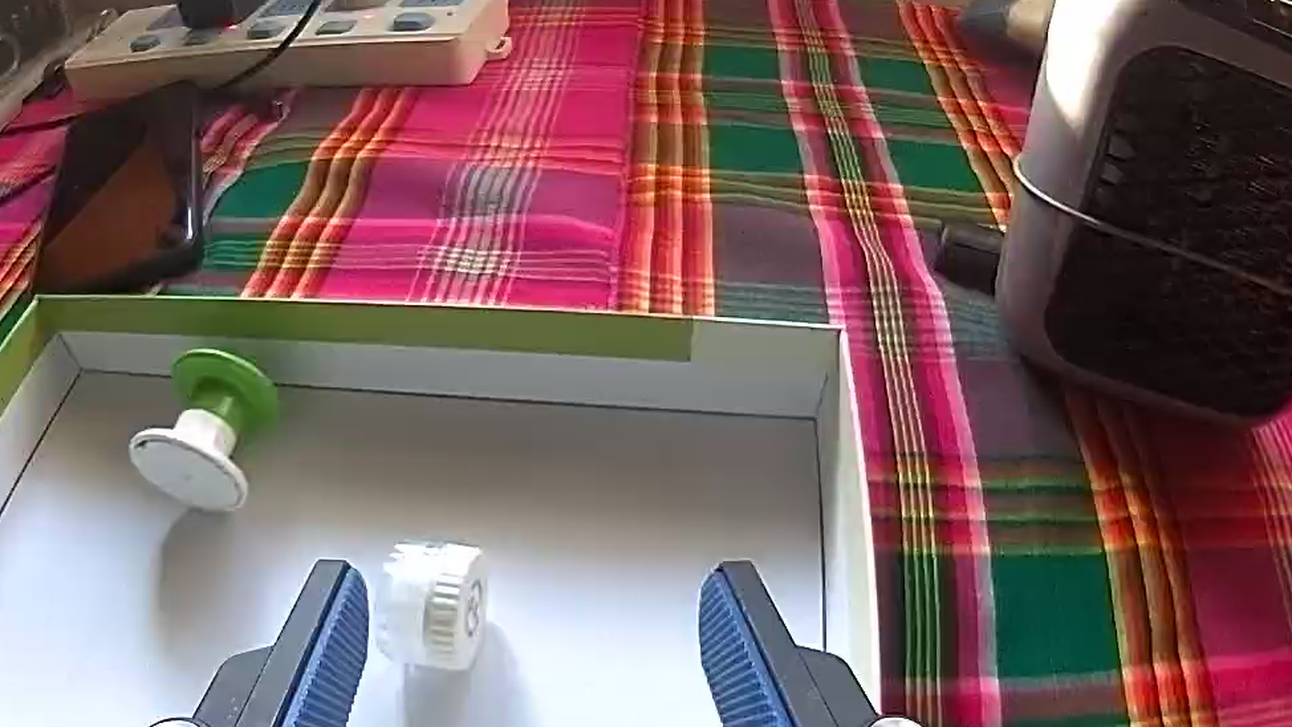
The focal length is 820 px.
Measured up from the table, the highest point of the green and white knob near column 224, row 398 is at 0.034m.
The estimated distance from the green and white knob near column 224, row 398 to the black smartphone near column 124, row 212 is 0.151m.
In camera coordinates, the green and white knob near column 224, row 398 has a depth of 0.203m.
